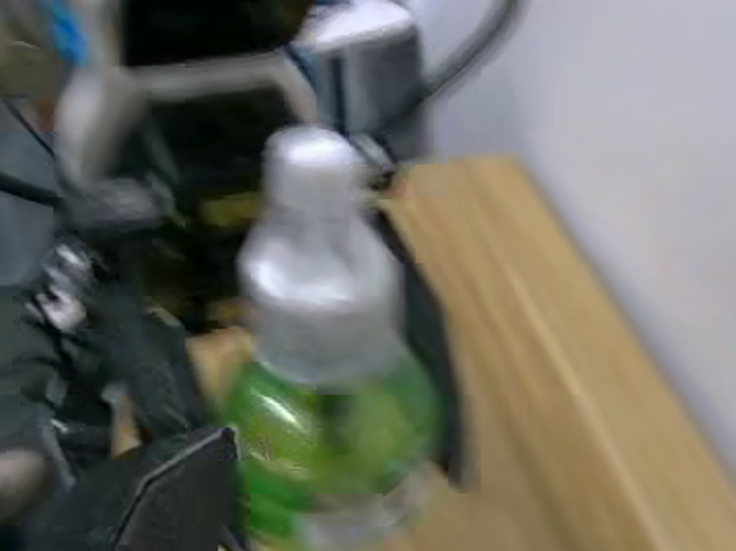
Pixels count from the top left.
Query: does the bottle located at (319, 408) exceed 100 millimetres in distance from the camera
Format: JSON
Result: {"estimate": true}
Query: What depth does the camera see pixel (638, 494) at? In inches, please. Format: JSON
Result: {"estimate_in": 15}
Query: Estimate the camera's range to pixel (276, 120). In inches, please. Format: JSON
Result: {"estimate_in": 8}
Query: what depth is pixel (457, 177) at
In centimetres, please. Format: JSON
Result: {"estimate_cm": 62}
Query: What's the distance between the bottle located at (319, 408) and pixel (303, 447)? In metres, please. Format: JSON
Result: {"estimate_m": 0.01}
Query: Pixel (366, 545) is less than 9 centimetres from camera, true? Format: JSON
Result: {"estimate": false}
